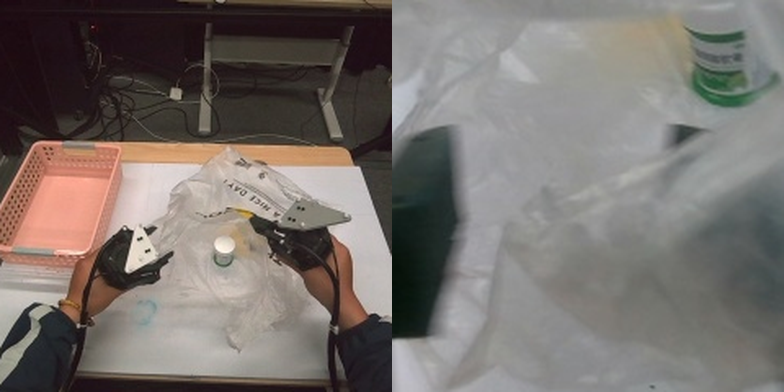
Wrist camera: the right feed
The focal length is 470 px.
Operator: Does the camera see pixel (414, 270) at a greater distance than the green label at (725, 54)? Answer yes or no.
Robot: No
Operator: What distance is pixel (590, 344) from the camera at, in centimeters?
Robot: About 17.6 centimeters
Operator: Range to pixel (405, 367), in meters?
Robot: About 0.195 meters
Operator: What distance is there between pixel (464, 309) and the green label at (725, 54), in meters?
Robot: About 0.152 meters
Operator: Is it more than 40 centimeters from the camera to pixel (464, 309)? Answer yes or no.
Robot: No
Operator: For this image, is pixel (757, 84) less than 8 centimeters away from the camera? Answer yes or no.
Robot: No
